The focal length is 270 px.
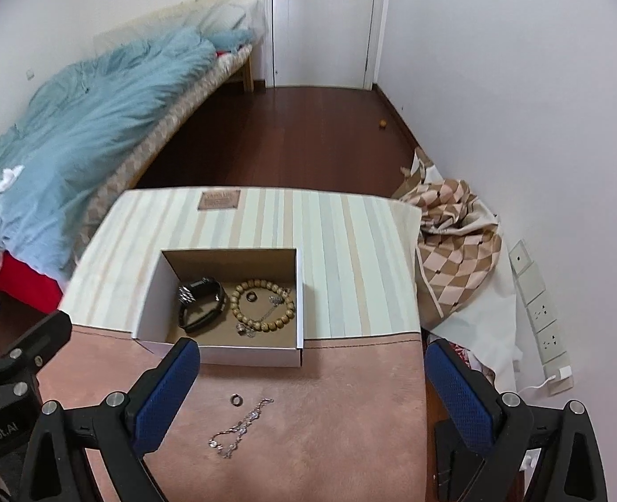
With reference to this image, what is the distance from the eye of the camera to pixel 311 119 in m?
1.65

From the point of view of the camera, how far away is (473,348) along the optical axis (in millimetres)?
540

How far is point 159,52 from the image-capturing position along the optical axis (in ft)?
3.65

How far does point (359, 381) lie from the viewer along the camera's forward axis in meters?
0.28

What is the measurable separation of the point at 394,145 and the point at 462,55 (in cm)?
74.3

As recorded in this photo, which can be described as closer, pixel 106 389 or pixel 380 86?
pixel 106 389

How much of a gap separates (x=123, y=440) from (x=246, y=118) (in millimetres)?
1899

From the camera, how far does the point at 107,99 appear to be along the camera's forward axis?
579 mm

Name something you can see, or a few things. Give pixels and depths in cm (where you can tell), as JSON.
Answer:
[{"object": "open white cardboard box", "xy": [154, 298], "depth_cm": 28.5}, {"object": "checkered cloth", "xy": [456, 245], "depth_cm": 71.8}, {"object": "pink mat", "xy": [336, 427], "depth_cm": 25.1}, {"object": "silver chain bracelet", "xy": [239, 429]}, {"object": "wooden bead bracelet", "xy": [263, 307]}, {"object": "dark ring", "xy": [236, 399]}]

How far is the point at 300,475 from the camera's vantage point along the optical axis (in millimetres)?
215

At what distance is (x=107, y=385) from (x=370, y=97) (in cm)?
238.9

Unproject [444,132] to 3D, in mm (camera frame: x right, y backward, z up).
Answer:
(611, -1051, 542)

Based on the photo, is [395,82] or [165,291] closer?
[165,291]

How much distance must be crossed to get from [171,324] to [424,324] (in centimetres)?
64.1

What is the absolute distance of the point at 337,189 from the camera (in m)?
1.19

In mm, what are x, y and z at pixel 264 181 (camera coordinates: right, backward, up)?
(-198, -1215, 316)

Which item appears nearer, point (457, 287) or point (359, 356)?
point (359, 356)

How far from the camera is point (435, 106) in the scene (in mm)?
1097
